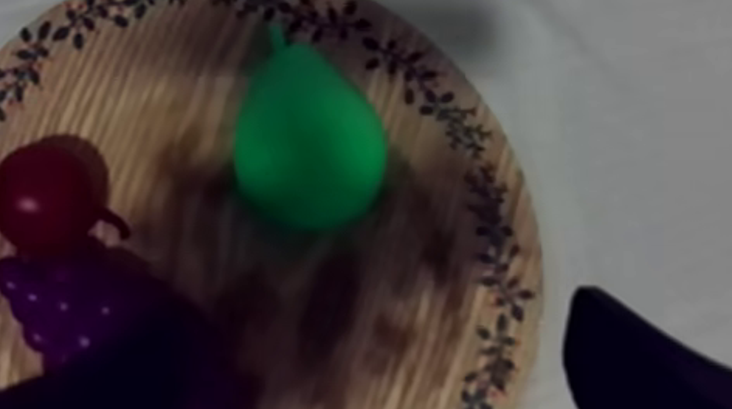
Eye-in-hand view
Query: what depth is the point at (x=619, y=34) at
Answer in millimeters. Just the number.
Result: 303
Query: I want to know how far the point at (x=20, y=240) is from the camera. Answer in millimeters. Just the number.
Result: 213
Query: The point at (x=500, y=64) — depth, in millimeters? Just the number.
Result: 290
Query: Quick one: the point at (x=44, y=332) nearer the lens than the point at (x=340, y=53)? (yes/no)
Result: Yes.
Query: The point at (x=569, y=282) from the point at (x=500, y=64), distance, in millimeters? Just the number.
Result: 117
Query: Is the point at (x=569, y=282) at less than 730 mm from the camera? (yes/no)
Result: Yes.
